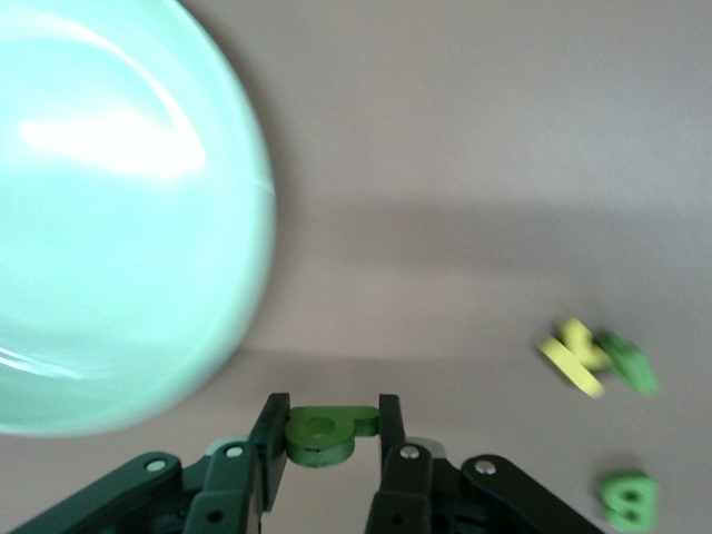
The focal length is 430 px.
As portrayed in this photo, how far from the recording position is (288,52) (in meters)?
0.181

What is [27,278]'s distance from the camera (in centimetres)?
19.2

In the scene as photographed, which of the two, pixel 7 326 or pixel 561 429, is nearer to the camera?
pixel 7 326

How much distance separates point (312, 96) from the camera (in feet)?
0.606

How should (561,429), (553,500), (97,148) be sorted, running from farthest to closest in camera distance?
(561,429) > (97,148) > (553,500)

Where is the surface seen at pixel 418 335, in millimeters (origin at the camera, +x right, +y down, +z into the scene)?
(29, 31, 209)

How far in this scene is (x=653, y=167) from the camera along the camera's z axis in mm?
196

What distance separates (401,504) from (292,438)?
0.206 feet

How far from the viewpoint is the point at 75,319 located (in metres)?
0.196

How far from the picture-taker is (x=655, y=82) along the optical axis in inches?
7.42

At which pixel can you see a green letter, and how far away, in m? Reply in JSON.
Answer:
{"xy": [326, 434], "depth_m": 0.147}

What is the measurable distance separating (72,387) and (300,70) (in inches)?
6.83

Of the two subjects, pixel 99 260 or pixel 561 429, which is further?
pixel 561 429

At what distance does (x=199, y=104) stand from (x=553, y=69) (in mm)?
151

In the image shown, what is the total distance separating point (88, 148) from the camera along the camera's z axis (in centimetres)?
18.2

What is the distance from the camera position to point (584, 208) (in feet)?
0.653

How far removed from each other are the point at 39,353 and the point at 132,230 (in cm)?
7.3

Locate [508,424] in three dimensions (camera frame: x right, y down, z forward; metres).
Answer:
(0.077, 0.078, 0.221)
